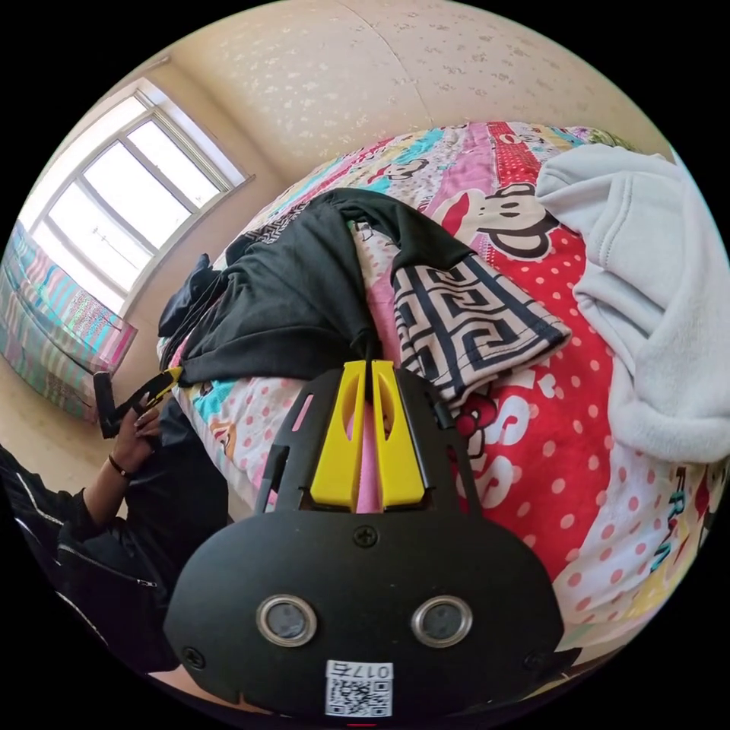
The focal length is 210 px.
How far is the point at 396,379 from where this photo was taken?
0.346 feet

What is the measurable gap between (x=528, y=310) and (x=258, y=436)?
0.748 ft

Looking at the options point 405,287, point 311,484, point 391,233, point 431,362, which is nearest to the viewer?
point 311,484

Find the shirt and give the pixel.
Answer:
(290,305)

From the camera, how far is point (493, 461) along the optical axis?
85 mm

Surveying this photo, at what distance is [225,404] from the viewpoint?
0.21 metres

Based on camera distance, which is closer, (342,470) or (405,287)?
(342,470)

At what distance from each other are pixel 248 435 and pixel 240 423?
21 millimetres

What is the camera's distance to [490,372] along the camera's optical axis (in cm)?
9.8

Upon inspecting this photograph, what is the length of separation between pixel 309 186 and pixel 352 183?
24.72 inches

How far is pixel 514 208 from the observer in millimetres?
179

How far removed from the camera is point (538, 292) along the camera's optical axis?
0.430ft

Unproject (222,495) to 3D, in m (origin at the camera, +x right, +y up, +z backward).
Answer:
(-0.340, -0.289, -0.387)

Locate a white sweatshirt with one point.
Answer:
[655, 305]

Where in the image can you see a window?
(121, 205)

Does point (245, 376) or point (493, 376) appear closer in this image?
point (493, 376)

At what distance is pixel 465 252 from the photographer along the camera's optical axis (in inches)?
6.56

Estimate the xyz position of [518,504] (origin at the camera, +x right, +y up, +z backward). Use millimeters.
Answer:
(71, -61, -72)

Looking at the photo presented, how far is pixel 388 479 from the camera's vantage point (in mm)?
64

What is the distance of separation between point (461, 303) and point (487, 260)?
0.09 meters
